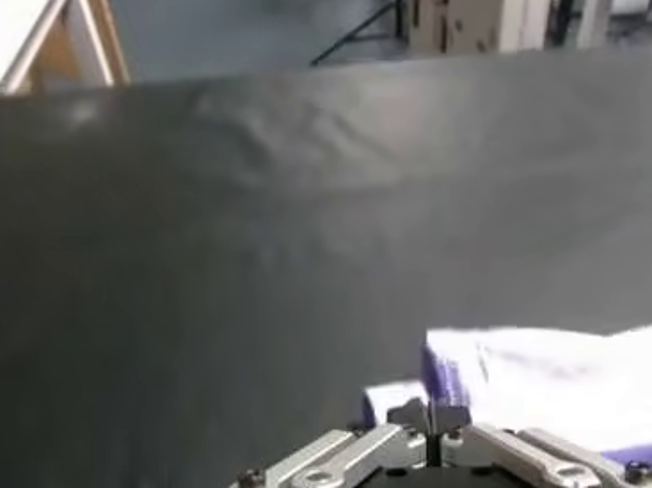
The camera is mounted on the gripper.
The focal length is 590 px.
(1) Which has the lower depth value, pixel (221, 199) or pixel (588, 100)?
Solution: Should be pixel (221, 199).
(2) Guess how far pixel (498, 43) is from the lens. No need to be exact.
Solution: It's 128 cm away.
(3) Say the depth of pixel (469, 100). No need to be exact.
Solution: I'd estimate 49 cm.
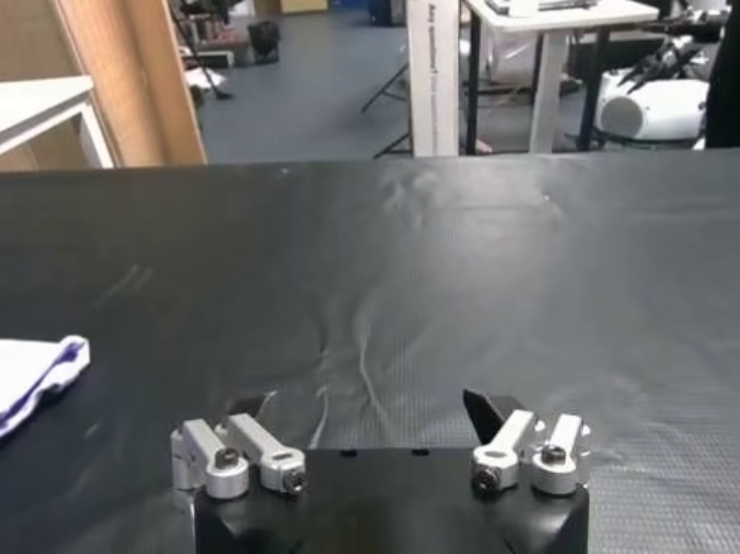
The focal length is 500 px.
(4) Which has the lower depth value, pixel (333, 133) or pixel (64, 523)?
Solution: Should be pixel (64, 523).
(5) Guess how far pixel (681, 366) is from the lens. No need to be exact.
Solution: It's 30 cm away.
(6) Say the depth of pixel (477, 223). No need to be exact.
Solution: I'd estimate 45 cm.
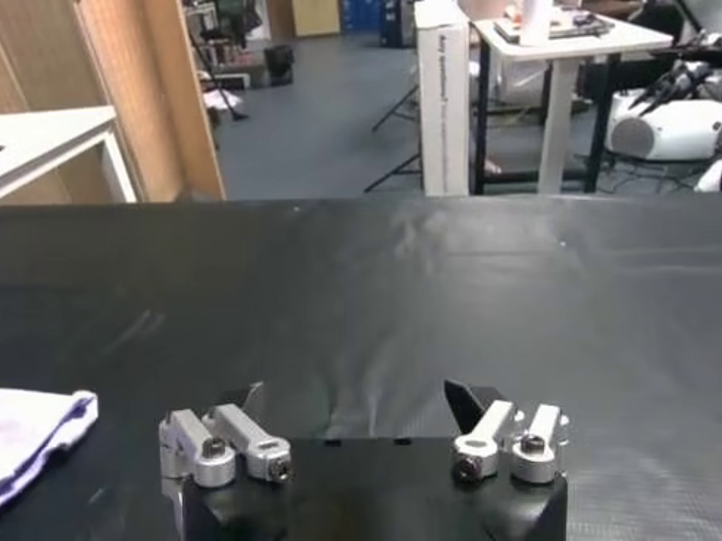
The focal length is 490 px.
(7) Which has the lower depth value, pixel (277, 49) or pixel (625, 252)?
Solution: Should be pixel (625, 252).
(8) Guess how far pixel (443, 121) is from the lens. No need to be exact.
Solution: It's 119 cm away.
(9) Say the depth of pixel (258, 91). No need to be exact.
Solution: I'd estimate 465 cm.
